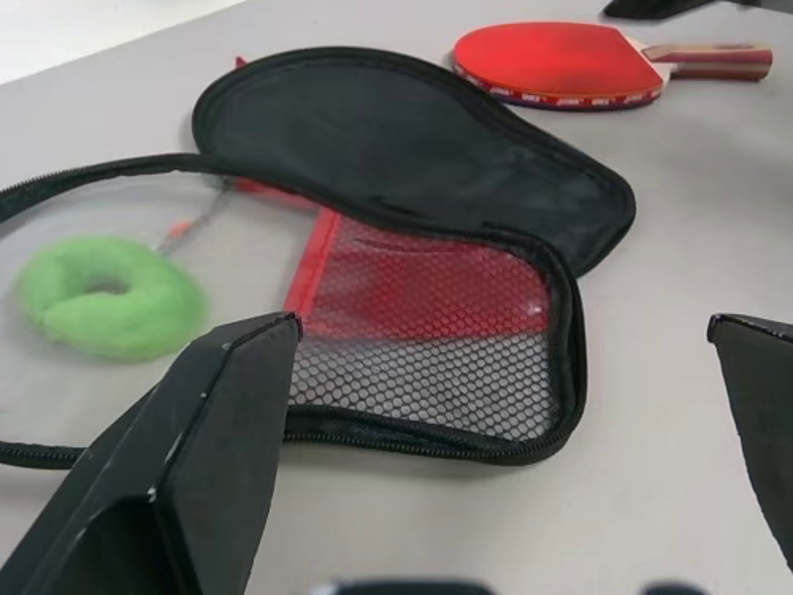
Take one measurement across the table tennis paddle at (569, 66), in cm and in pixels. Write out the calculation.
True size ≈ 25.0 cm
Edge pixels: (454, 66), (770, 66)
Apparent size = 770 - 454 = 316 px
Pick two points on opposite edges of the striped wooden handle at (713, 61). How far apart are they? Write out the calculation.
True size ≈ 9.5 cm
Edge pixels: (654, 61), (771, 61)
Apparent size = 771 - 654 = 117 px
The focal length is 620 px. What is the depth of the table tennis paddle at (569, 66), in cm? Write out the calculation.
Distance = focal length * true size / apparent size = 620 * 25.0 / 316 = 49.1 cm
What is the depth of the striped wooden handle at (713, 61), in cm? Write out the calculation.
Distance = focal length * true size / apparent size = 620 * 9.5 / 117 = 50.3 cm
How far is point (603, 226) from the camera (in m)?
0.313
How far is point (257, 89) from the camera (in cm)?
39.1
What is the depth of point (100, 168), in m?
0.311
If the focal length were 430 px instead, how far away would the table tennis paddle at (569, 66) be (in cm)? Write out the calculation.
Distance = focal length * true size / apparent size = 430 * 25.0 / 316 = 34.0 cm
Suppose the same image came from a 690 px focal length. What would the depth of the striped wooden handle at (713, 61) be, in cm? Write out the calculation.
Distance = focal length * true size / apparent size = 690 * 9.5 / 117 = 56.0 cm
